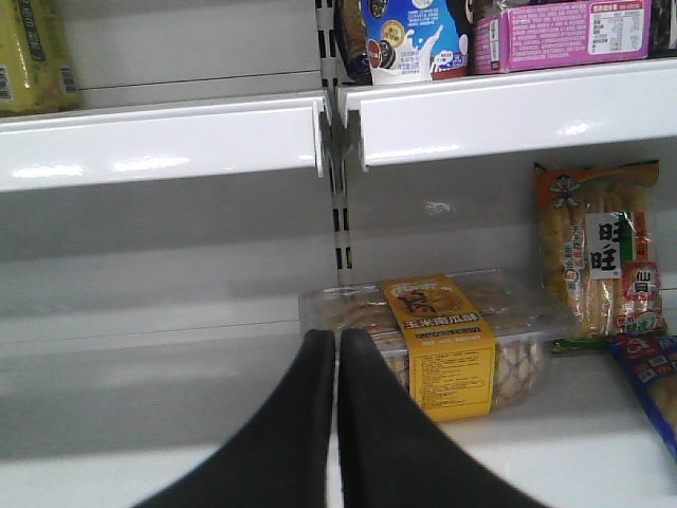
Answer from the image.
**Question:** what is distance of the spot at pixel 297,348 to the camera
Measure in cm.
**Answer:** Approx. 62.0 centimetres.

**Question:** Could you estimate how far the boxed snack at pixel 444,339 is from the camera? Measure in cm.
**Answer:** Approx. 43.0 centimetres.

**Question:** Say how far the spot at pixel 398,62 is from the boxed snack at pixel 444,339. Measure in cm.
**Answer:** Approx. 22.2 centimetres.

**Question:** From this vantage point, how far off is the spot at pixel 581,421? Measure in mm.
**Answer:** Approx. 450 millimetres.

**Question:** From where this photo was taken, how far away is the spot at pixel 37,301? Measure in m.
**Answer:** Approx. 0.641 metres.

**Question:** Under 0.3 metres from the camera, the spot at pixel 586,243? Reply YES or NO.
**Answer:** NO.

